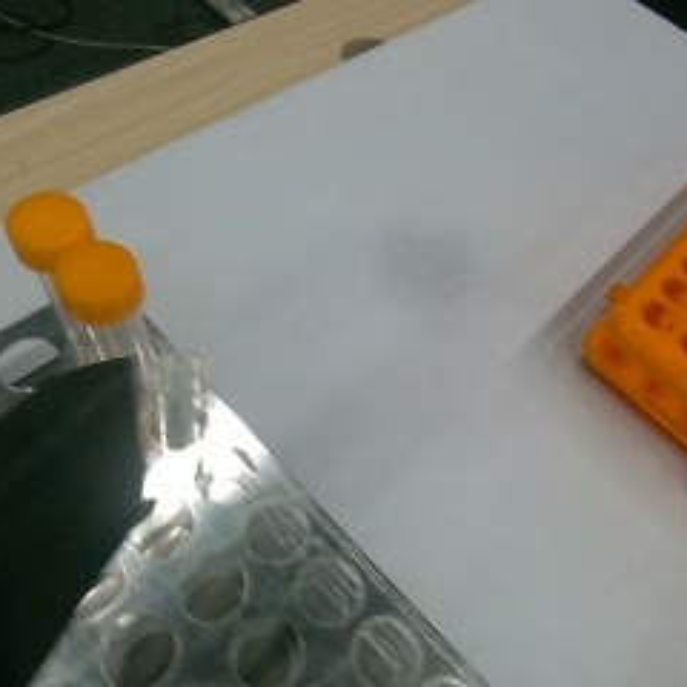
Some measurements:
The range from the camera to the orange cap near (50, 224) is 16.3 cm.
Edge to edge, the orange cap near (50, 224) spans 2.1 cm.
